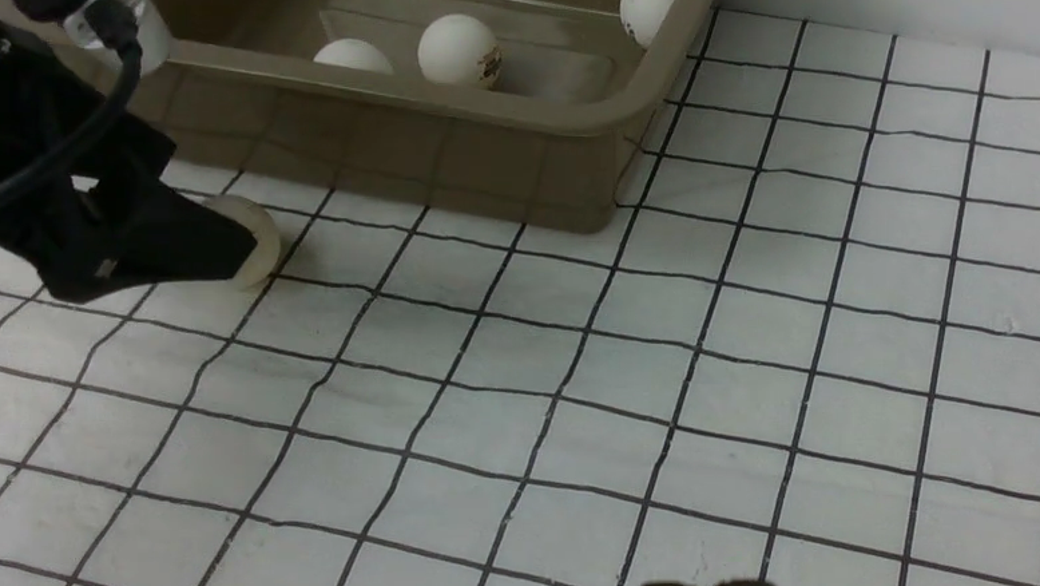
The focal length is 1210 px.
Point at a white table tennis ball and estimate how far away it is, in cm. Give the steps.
Location: (459, 54)
Endpoints: (419, 47), (502, 53)
Span in pixels = √((502 − 419)² + (53 − 47)²) = 83 px
Physical span ≈ 4.0 cm
Depth = focal length × physical span / span in pixels = 1210 × 4.0 / 83 = 58.3 cm
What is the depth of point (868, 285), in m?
0.521
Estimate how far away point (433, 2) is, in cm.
66.7
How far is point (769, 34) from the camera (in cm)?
64.5
